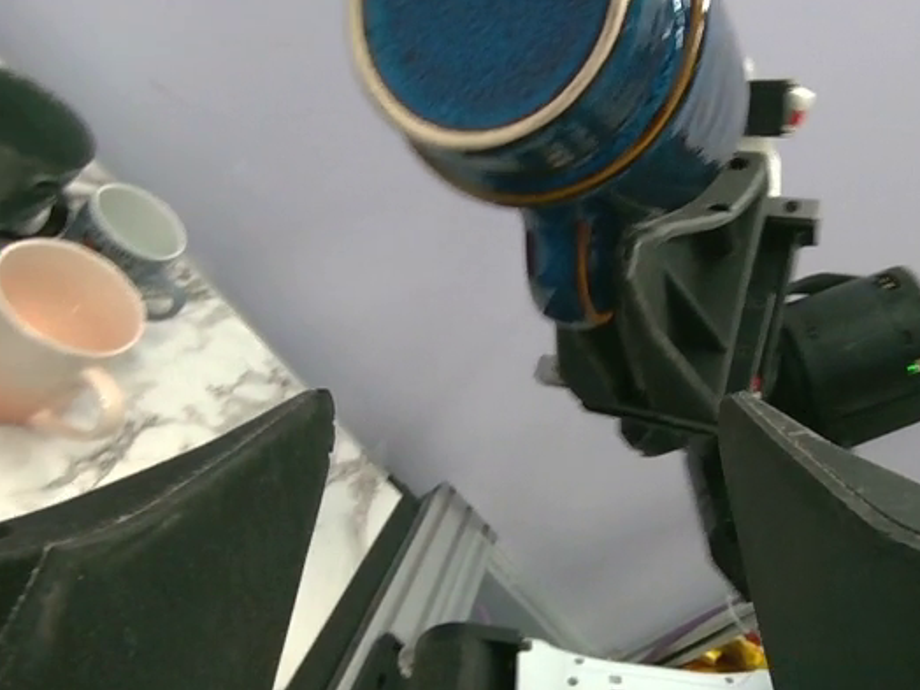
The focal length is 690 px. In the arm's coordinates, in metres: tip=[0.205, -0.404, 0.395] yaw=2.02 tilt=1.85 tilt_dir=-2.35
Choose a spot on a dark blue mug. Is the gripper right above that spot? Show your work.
Dark blue mug: at (543, 41)
Going straight down, the gripper lands: below the image
Gap right in the image ≈ -0.053 m
Gap up in the image ≈ -0.001 m
Image right, in the arm's axes = (cos(yaw), sin(yaw)) = (cos(2.02), sin(2.02)) = (-0.434, 0.901)
Image up, in the arm's axes = (-sin(yaw), cos(yaw)) = (-0.901, -0.434)
Move = gap right · image right + gap up · image up = -0.053 · (-0.434, 0.901) + (-0.001) · (-0.901, -0.434) = (0.024, -0.047) m
Target = tip + move = (0.205, -0.404) + (0.024, -0.047) = (0.229, -0.451) m
Distance to move = √(0.024² + (-0.047)²) = 0.053 m
Lined up (within 0.02 m)? 0.053 ≥ 0.02, so no
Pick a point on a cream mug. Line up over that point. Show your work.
Cream mug: at (64, 306)
Going straight down, the gripper lands: below the image
Gap right in the image ≈ -0.134 m
Gap up in the image ≈ 0.291 m
Image right, in the arm's axes = (cos(yaw), sin(yaw)) = (cos(2.02), sin(2.02)) = (-0.434, 0.901)
Image up, in the arm's axes = (-sin(yaw), cos(yaw)) = (-0.901, -0.434)
Move = gap right · image right + gap up · image up = -0.134 · (-0.434, 0.901) + 0.291 · (-0.901, -0.434) = (-0.204, -0.247) m
Target = tip + move = (0.205, -0.404) + (-0.204, -0.247) = (0.001, -0.651) m
Distance to move = √((-0.204)² + (-0.247)²) = 0.320 m
Lined up to begin with (within 0.02 m)? 0.320 ≥ 0.02, so no
